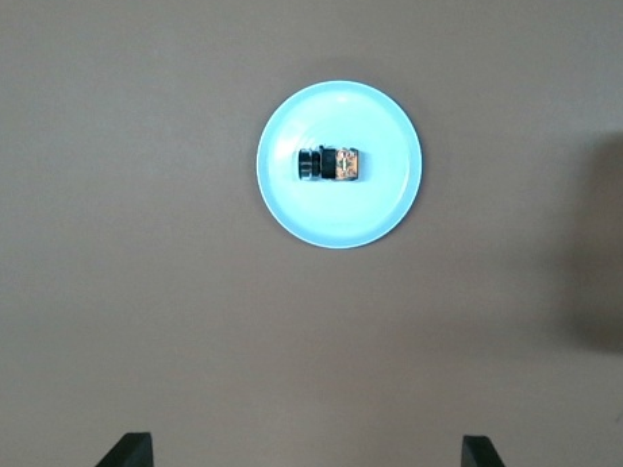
How far does the camera sit from the orange switch at (329, 165)?
[A] 58.3 centimetres
[B] 31.3 centimetres

A

I need to know if the blue plate at (377, 213) is closer than 34 centimetres to the camera.
[A] Yes
[B] No

B

Pixel (437, 227) is how far from the camera?
[A] 60.4 centimetres
[B] 36.5 centimetres
[C] 22.1 centimetres

A

